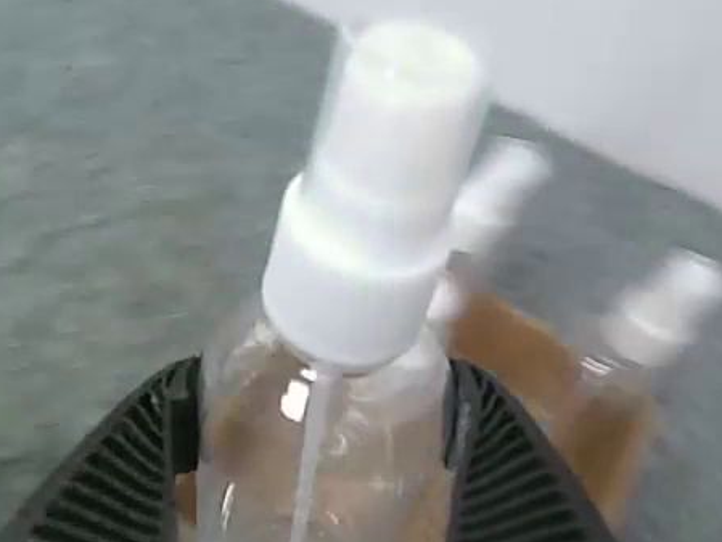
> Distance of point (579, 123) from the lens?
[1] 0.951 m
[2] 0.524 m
[2] 0.524 m
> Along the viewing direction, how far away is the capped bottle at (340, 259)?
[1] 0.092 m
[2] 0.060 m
[1] 0.092 m
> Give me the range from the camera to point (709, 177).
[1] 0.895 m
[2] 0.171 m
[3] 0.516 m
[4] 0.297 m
[3] 0.516 m
